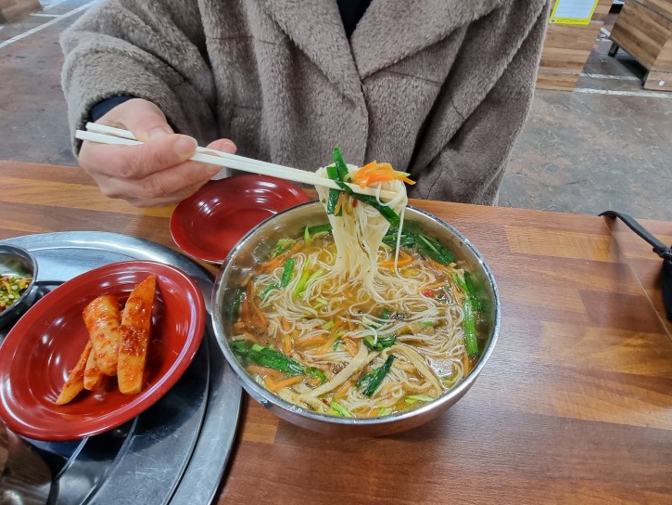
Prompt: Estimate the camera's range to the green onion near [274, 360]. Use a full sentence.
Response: The green onion near [274, 360] is at a depth of 0.309 m.

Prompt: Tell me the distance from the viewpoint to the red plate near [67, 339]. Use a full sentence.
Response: From the look of it, the red plate near [67, 339] is 0.314 m from the camera.

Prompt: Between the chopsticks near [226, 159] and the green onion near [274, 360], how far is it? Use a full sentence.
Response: Measured point to point, the green onion near [274, 360] and the chopsticks near [226, 159] are 0.142 m apart.

